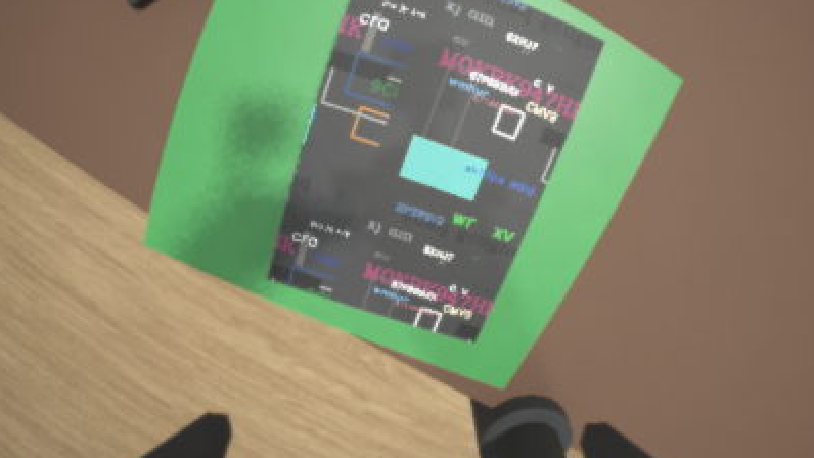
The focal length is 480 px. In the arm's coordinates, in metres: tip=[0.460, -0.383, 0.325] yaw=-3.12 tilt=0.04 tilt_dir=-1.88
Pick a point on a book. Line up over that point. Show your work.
Book: pixel (428, 146)
Where the gripper would land: (408, 157)
Error right in the image ≈ 0.012 m
Error up in the image ≈ 0.009 m
Image right, in the arm's axes = (cos(yaw), sin(yaw)) = (cos(-3.12), sin(-3.12)) = (-1.000, -0.022)
Image up, in the arm's axes = (-sin(yaw), cos(yaw)) = (0.022, -1.000)
Move = error right × image right + error up × image up = 0.012 × (-1.000, -0.022) + 0.009 × (0.022, -1.000) = (-0.012, -0.009) m
Target = tip + move = (0.460, -0.383) + (-0.012, -0.009) = (0.448, -0.392) m
Distance to move = √((-0.012)² + (-0.009)²) = 0.015 m
Lined up already (within 0.02 m)? 0.015 < 0.02, so yes
